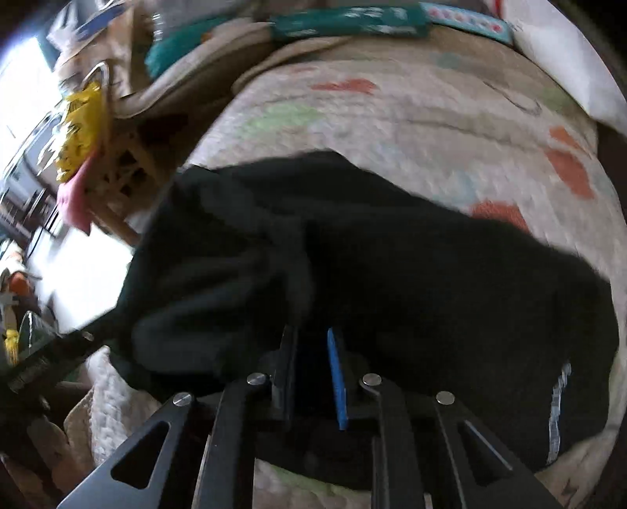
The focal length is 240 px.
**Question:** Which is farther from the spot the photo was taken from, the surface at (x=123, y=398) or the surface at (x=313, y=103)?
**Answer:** the surface at (x=313, y=103)

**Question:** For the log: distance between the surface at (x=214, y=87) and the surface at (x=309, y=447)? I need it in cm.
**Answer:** 64.7 centimeters

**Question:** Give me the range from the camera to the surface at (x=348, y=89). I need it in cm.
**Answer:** 24.6 centimeters

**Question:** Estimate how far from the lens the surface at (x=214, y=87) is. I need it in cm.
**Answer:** 41.4 centimeters

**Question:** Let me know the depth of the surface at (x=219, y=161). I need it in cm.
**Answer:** 22.8 centimeters

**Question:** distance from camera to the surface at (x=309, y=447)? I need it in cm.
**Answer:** 10.0 centimeters

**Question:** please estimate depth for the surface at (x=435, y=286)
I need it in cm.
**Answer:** 12.2 centimeters

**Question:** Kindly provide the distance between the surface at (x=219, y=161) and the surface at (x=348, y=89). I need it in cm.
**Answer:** 18.9 centimeters

